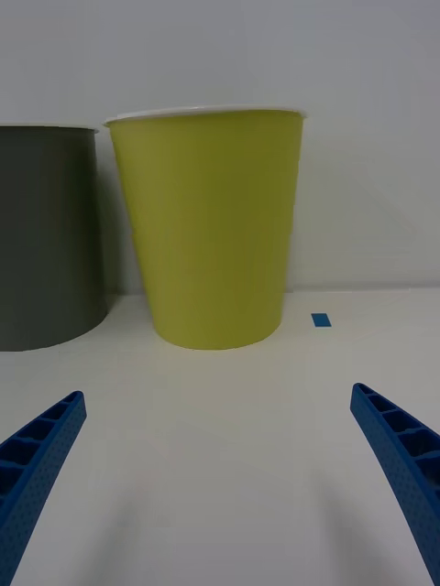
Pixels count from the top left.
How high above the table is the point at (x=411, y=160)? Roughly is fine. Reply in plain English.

It's 18 centimetres up.

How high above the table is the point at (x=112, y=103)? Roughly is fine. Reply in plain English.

Its height is 26 centimetres.

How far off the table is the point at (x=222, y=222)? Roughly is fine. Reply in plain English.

Its height is 14 centimetres.

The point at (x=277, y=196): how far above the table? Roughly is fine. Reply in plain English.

Its height is 16 centimetres.

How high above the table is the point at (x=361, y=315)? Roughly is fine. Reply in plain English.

It's 0 centimetres up.

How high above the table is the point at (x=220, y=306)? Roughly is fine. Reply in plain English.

Its height is 5 centimetres.

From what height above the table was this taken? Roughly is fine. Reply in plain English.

It's 19 centimetres up.

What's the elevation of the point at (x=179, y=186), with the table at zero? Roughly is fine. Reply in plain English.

Its height is 17 centimetres.

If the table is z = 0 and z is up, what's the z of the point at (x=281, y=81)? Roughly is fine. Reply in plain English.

It's 28 centimetres up.

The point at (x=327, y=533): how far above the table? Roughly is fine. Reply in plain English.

Its height is 0 centimetres.

